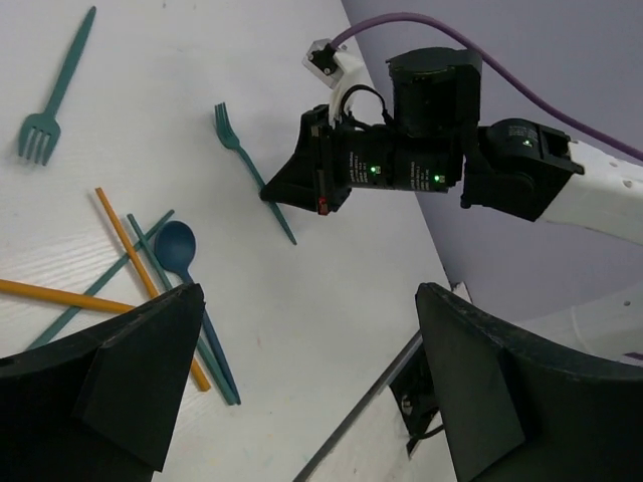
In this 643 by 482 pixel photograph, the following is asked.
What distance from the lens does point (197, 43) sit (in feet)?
1.431

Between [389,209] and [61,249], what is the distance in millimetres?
508

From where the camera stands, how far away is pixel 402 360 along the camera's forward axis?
58.2 cm

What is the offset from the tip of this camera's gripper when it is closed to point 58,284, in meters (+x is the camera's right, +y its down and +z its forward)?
(-0.179, 0.010, 0.122)

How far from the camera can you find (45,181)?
28.2 cm

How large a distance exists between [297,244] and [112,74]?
253 millimetres

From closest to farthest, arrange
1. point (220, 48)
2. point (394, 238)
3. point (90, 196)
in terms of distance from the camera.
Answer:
1. point (90, 196)
2. point (220, 48)
3. point (394, 238)

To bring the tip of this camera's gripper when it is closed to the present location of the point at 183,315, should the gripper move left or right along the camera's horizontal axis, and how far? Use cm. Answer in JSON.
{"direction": "left", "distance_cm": 4.0}

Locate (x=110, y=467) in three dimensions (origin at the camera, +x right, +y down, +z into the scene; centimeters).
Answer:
(-4.8, 4.9, 8.6)

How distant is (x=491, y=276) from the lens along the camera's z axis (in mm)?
818

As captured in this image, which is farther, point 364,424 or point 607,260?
point 607,260

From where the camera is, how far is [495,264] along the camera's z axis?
80.7 centimetres

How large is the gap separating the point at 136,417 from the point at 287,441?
32.7cm

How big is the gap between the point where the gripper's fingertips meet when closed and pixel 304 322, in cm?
30.9

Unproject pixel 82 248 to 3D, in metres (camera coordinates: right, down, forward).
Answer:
(-0.179, 0.001, 0.289)

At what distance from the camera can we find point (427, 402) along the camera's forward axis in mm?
584

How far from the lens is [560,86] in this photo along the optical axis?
0.672 m

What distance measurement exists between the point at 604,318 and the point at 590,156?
0.196m

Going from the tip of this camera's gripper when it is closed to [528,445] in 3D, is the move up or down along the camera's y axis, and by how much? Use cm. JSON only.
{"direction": "down", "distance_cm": 1.9}

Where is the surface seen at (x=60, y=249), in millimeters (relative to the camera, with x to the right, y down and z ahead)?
(-188, 2, 278)

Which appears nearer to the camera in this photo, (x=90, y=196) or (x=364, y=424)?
(x=90, y=196)

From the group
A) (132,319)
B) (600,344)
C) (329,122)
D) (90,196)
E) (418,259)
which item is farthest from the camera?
(418,259)

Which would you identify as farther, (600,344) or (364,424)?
(364,424)

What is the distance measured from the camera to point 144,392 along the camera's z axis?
0.101 meters

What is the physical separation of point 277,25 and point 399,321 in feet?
1.568

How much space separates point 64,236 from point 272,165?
250mm

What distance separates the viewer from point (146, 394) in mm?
102
